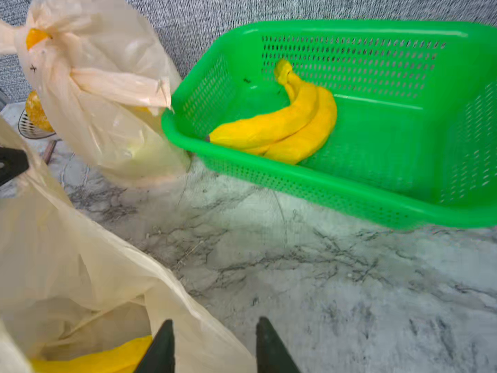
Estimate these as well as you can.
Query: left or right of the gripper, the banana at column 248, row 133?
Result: Right
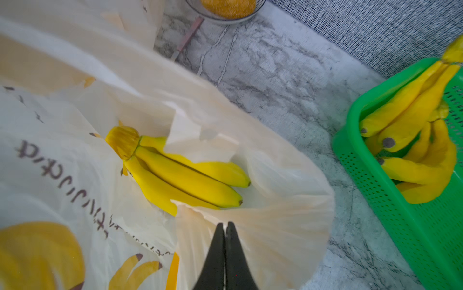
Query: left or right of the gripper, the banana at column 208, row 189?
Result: Left
